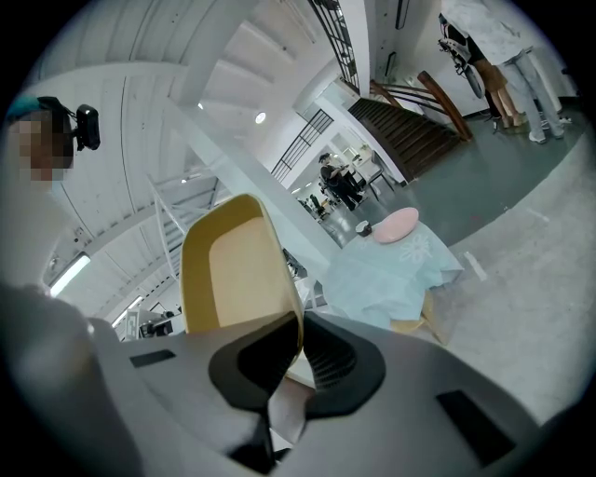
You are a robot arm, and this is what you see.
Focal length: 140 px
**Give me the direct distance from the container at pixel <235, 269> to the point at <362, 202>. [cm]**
363.6 cm

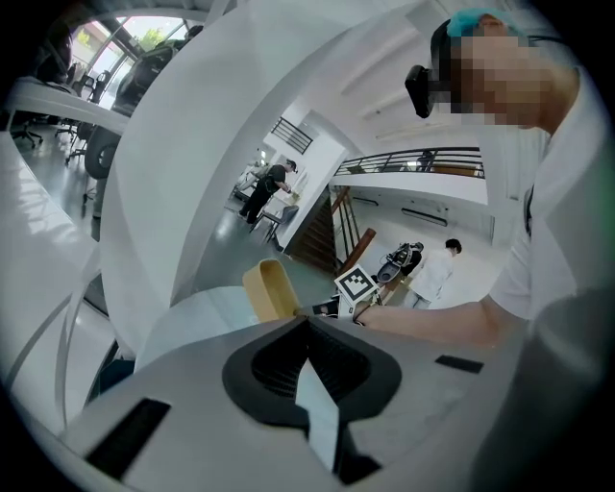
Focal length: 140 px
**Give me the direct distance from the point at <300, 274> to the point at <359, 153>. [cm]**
582.8 cm

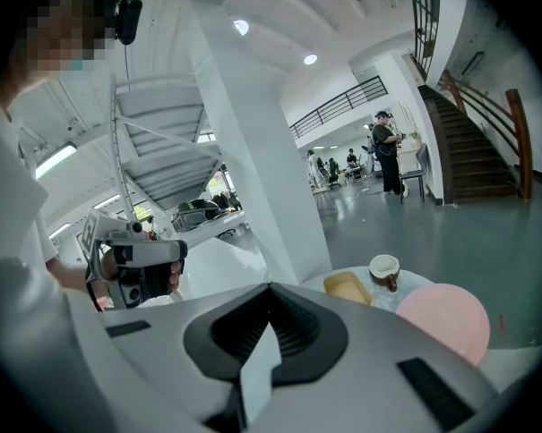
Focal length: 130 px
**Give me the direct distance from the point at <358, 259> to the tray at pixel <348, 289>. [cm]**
102.6 cm

